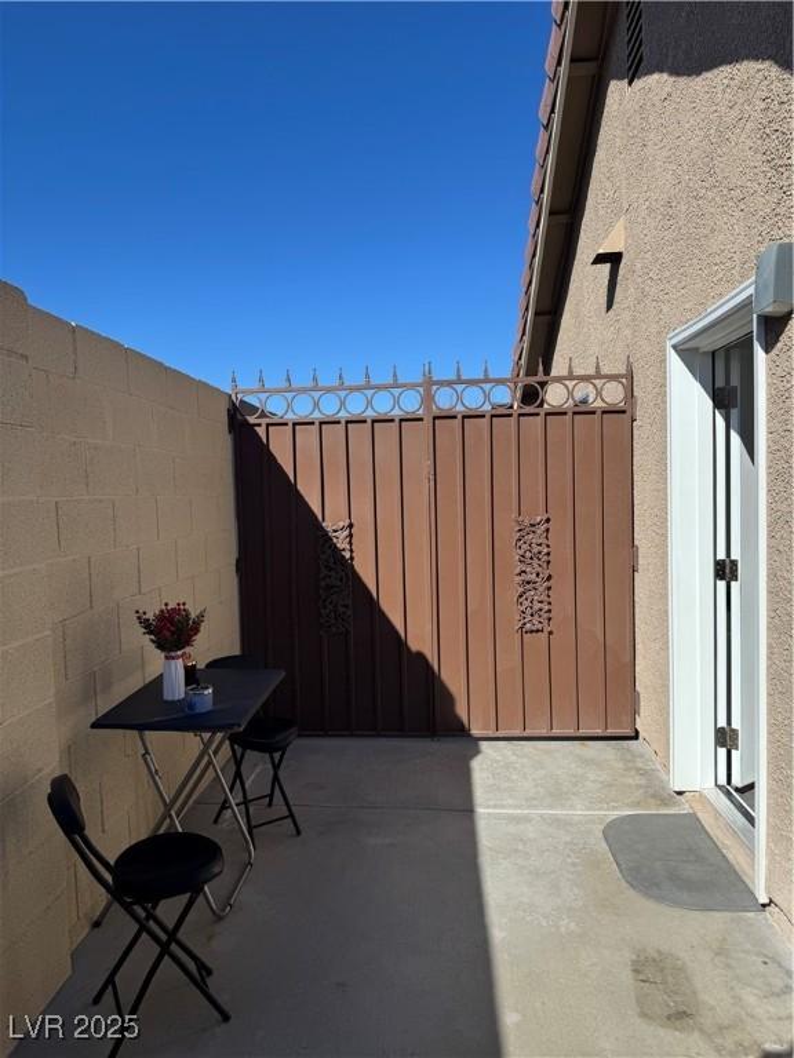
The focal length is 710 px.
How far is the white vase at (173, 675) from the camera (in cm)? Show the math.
Edges: (172, 655), (174, 702)
True span ~ 19.7 cm
Apparent span = sqrt((174 - 172)**2 + (702 - 655)**2) = 47 px
Depth = focal length * true span / apparent span = 710 * 19.7 / 47 = 297.6 cm
